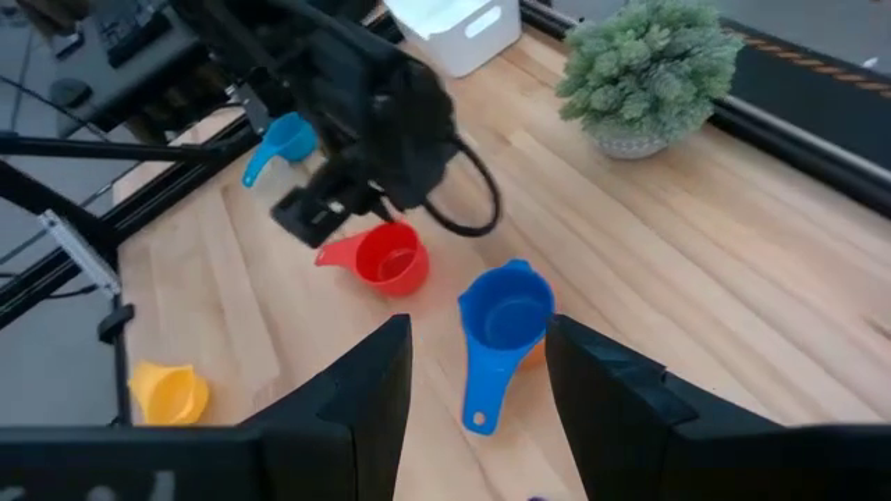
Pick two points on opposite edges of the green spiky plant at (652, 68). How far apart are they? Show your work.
Actual span ≈ 14.1 cm
Endpoints: (568, 60), (731, 76)
Span in the image = √((731 − 568)² + (76 − 60)²) = 164 px
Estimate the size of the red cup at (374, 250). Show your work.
Actual span ≈ 10.1 cm
Endpoints: (346, 238), (428, 273)
Span in the image = √((428 − 346)² + (273 − 238)²) = 89 px
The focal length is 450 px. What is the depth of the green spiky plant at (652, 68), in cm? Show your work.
Depth = focal length × actual span / span in the image = 450 × 14.1 / 164 = 38.7 cm
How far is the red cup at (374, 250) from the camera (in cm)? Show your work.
Depth = focal length × actual span / span in the image = 450 × 10.1 / 89 = 51.1 cm
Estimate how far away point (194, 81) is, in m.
0.995
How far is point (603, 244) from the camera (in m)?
0.444
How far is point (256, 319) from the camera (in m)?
0.551
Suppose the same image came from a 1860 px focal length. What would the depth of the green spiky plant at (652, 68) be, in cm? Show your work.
Depth = focal length × actual span / span in the image = 1860 × 14.1 / 164 = 159.9 cm
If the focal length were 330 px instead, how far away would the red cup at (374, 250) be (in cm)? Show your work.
Depth = focal length × actual span / span in the image = 330 × 10.1 / 89 = 37.4 cm
